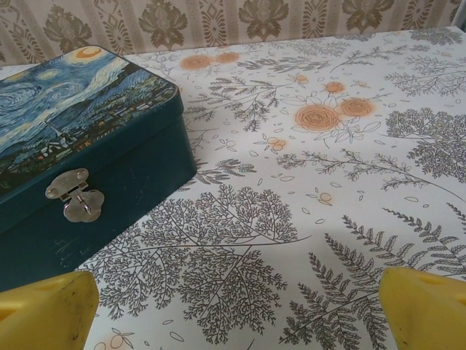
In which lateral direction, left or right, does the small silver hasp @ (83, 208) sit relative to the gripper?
Left
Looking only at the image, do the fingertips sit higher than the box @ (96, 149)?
No
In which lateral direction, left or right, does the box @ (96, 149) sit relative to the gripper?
Left
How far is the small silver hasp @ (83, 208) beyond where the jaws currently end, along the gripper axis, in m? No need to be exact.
0.07 meters
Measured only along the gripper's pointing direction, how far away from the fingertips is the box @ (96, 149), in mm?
76 millimeters
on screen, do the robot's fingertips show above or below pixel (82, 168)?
Below
